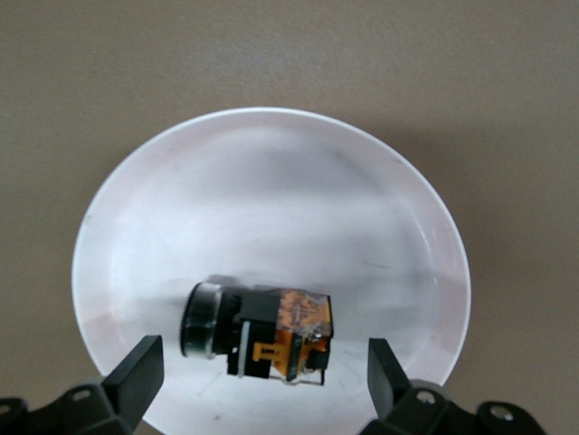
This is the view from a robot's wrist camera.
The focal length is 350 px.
Move the jaws to point at the switch seen at 272,334: how far each way (meters)? Roughly is fine. Reply in plain English.
Translate 0.00 metres right and 0.01 metres up.
What is the fingertip distance to the plate seen at 272,190 (meters)? Roughly is fine. Reply in plain English.
The fingertips are 0.07 metres from the plate seen at 272,190.
What depth would a depth sensor at the camera report for the switch seen at 272,334 (meters)? Roughly is fine. Reply in plain English.
It's 0.15 metres away.
